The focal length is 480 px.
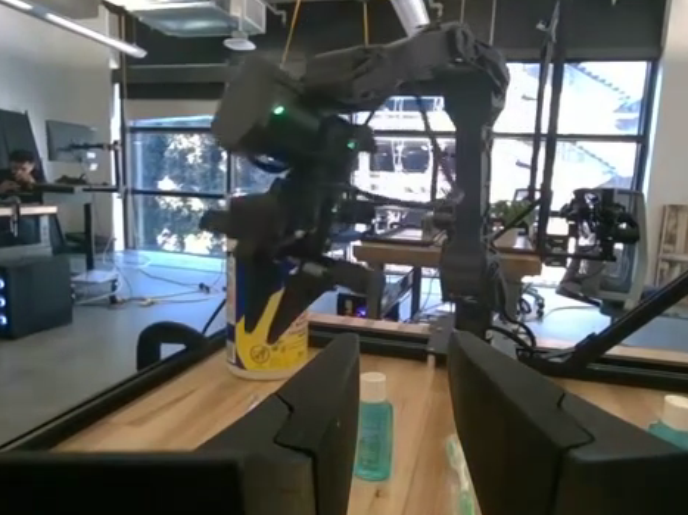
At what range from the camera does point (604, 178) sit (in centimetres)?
435.0

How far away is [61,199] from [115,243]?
1.199 m

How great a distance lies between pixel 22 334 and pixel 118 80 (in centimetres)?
317.0

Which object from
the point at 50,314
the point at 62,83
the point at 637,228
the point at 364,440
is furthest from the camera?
the point at 62,83

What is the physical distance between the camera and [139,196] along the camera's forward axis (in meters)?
5.342

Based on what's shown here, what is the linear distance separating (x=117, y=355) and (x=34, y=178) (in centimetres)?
172.6

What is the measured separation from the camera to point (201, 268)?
5188 millimetres

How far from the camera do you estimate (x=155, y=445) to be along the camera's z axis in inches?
17.85

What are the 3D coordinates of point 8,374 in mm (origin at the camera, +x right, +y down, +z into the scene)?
(-1868, 654, 2713)

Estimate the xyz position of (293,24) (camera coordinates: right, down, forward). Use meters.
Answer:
(-0.487, -2.303, 4.735)

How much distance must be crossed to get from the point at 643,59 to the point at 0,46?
18.488 feet

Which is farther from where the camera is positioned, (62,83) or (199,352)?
(62,83)

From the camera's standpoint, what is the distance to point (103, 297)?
4.185 meters

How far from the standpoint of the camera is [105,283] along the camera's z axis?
439.1cm

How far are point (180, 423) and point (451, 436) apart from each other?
0.904 feet

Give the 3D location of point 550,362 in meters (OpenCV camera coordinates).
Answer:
(0.287, 0.146, 0.645)

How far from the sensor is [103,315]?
3893 mm

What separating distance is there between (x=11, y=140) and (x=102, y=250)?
1462mm

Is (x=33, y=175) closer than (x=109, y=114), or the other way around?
(x=33, y=175)

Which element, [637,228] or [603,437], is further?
[637,228]

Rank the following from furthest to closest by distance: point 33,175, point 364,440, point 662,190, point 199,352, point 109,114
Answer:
point 109,114, point 662,190, point 33,175, point 199,352, point 364,440

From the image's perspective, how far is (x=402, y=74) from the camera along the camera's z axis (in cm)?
48.4

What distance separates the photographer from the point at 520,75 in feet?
13.324
